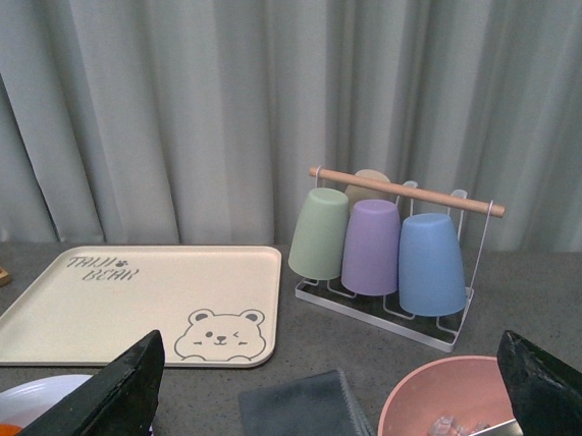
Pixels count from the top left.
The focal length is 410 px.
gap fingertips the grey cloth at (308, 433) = 338 millimeters
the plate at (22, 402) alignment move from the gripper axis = left: 284 millimeters, down: 275 millimeters
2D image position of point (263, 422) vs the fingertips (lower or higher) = lower
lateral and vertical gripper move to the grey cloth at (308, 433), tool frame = right: 9 millimeters, down: 287 millimeters
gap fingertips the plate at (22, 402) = 443 millimeters
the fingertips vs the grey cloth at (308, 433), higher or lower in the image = higher
